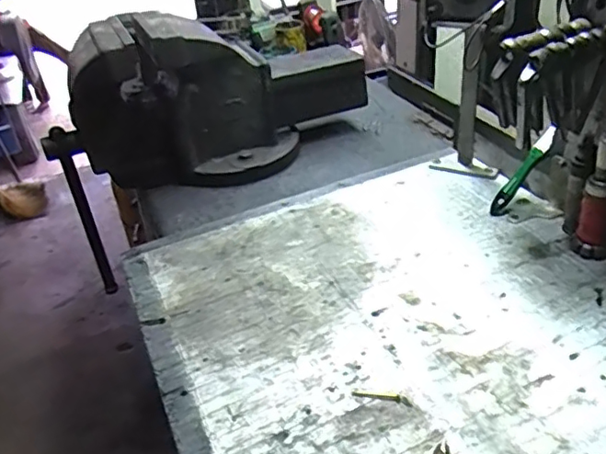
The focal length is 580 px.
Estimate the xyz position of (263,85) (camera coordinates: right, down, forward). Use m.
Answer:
(-0.066, -0.236, 0.969)

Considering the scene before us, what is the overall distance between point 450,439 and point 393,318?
0.546ft

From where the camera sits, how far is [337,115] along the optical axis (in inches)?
45.23

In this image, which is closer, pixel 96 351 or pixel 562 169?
pixel 562 169

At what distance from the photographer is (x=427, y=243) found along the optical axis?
77.6 centimetres

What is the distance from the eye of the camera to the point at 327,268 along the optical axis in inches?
29.82

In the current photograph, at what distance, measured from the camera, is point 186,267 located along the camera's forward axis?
79.3 centimetres

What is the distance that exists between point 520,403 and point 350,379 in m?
0.166

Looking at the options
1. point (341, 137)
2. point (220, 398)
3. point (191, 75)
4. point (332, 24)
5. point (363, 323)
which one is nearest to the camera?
point (220, 398)

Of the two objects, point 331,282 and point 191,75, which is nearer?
point 331,282

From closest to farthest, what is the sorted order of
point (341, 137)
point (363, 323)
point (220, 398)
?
point (220, 398)
point (363, 323)
point (341, 137)

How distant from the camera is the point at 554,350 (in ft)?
1.977

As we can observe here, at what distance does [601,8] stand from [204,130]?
0.618 metres

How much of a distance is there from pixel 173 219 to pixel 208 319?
0.950ft

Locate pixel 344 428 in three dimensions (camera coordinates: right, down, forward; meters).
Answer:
(0.040, 0.193, 0.554)

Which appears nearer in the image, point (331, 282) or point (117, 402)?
point (331, 282)

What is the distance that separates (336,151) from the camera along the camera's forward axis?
1093 mm

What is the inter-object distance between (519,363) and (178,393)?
35.6cm

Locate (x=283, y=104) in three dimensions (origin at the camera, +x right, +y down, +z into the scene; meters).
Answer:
(-0.034, -0.218, 1.028)

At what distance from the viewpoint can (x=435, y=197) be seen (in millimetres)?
871

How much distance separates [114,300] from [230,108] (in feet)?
4.117

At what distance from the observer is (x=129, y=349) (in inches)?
76.18

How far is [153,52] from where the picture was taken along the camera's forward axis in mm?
855
